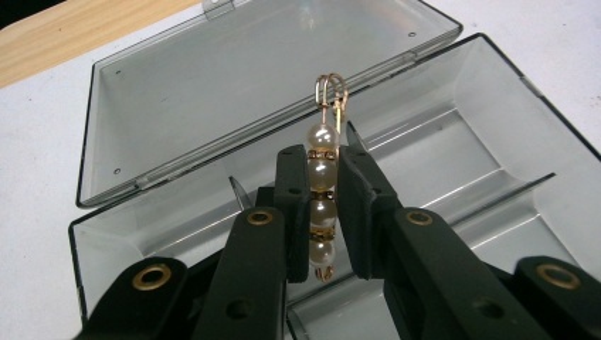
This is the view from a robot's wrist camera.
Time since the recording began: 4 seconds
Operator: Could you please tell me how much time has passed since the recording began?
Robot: 4 seconds have passed since the recording began.
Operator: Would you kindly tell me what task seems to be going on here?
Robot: Moving a beaded ornament into or out of a box
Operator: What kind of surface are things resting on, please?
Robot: A white, flat surface
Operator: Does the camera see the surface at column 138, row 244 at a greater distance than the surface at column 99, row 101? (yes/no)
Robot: No
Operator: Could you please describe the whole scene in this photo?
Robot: A black gripper is holding a small ornament with pearl-like beads and gold-coloured metal parts. Behind and below it is an open, see-through grey plastic box with dividers. The box rests on a white surface, and some light wood can be seen in the top left corner.
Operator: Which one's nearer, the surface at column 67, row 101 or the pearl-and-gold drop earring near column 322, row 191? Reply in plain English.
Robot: The pearl-and-gold drop earring near column 322, row 191, by the look of it.
